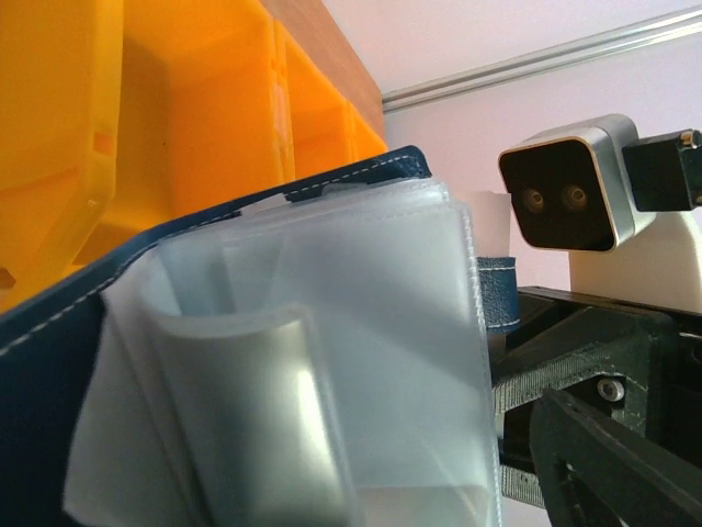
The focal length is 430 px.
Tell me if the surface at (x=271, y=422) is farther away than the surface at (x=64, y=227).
Nope
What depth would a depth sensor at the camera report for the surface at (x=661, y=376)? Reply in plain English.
I'd say 0.127 meters.
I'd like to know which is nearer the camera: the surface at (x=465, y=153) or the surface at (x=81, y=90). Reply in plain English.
Going with the surface at (x=81, y=90).
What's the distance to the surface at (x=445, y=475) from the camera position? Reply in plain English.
0.091 meters.
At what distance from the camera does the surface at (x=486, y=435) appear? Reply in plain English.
0.094 meters or so.
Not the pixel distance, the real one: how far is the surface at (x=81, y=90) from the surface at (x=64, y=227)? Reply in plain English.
Roughly 0.046 meters.
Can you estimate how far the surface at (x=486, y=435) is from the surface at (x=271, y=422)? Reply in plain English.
The distance is about 0.051 meters.
